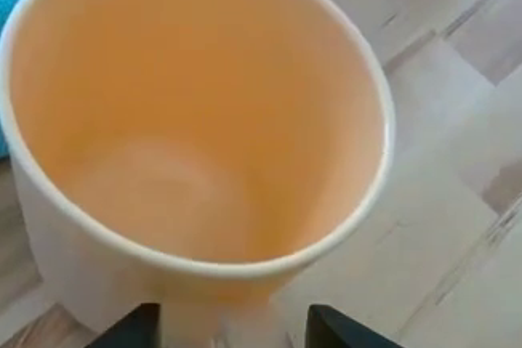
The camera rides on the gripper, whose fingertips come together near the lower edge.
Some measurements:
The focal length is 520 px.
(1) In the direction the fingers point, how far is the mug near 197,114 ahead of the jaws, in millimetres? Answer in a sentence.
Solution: In the pointing direction, the distance still to close between the jaws and the mug near 197,114 is 62 mm.
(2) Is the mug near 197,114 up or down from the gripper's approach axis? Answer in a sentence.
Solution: In the gripper frame, pointing straight at the mug near 197,114 requires the gripper to move up.
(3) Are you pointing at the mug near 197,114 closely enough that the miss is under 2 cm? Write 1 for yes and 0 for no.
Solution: 0
